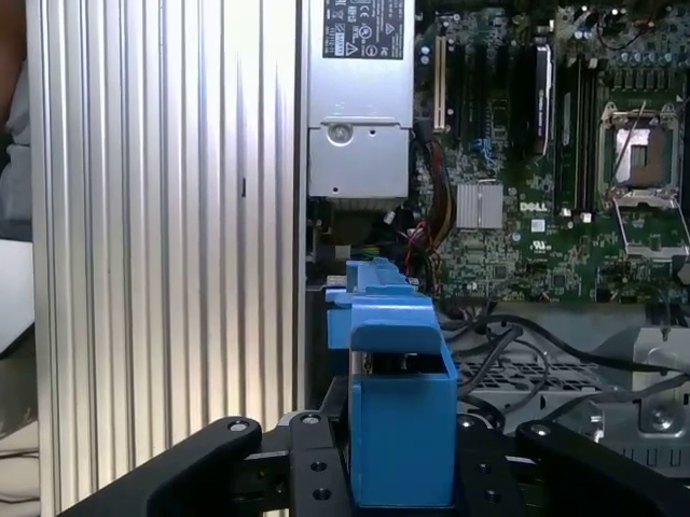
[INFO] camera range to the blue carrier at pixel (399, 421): 9.6 cm
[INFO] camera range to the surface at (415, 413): 9.5 cm
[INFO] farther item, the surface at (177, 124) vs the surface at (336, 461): The surface at (177, 124)
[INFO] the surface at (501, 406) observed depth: 34.0 cm
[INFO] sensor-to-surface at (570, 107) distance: 38.8 cm
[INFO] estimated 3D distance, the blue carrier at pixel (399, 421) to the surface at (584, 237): 39.2 cm
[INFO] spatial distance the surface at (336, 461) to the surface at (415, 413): 2.0 cm
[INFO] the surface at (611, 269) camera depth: 41.3 cm
